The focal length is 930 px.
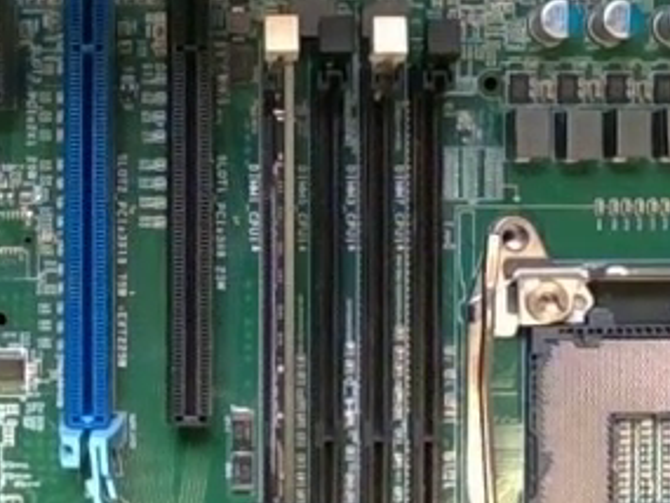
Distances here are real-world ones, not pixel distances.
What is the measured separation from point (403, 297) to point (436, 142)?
0.107 ft

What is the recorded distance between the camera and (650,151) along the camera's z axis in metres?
0.197

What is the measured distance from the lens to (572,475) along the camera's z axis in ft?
0.665

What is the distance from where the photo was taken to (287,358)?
7.32 inches

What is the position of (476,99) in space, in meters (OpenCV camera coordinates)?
(0.029, -0.032, 0.197)

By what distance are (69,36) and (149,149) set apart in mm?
28

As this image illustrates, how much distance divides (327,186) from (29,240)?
0.063m

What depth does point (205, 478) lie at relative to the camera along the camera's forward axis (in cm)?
19.4

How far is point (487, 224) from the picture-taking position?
7.82 inches

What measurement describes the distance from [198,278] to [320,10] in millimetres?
60

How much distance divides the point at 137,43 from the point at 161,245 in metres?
0.042

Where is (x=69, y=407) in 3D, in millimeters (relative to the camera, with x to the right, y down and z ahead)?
(-53, 31, 181)

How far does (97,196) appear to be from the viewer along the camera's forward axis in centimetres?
17.7

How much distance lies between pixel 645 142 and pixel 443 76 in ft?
0.152

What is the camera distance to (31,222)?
18.6 centimetres

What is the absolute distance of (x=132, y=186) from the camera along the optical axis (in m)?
0.188

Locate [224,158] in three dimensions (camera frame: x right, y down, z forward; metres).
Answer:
(-0.023, -0.019, 0.190)

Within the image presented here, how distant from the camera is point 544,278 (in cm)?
19.8
